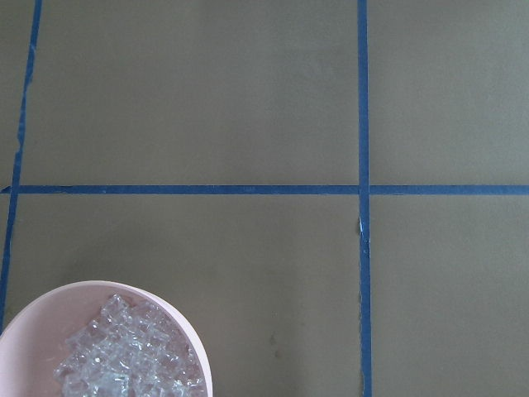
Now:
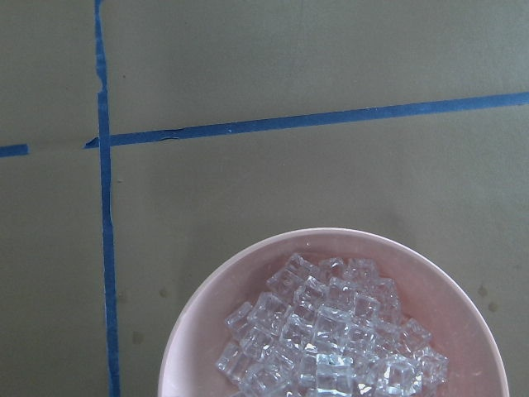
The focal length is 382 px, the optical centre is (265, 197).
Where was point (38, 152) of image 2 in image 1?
out of view
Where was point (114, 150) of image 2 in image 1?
[20, 197]
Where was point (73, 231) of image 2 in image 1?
out of view
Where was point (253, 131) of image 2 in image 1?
[121, 193]
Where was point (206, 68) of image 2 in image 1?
[94, 141]
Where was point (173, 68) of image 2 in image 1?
[71, 139]
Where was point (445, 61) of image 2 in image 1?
[270, 154]
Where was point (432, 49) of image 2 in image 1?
[262, 143]
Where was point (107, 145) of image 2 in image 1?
[16, 193]
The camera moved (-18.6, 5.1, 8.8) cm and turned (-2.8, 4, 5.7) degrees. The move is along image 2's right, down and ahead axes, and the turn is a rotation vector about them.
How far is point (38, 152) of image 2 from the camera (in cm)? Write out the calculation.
Same point in image 1: out of view, so can't triangulate
Estimated depth ≈ 35.0 cm
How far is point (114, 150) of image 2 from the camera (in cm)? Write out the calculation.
Same point in image 1: (20, 197)
Lens distortion: small
With the camera's turn undone = (20, 197) rotated by (2.8, -4, -5.7) degrees = (-19, 205)
Shift in x = -19 - 114 = -133 px
Pixels from centre = -19 - 265 = -284 px
Depth = (focal length * move right - pixels from centre * move ahead) / shift = (382 * (-18.6) - (-284) * 8.8) / (-133) = (-7105.2 - (-2499.2)) / (-133) = -4606 / (-133) = 34.6 cm
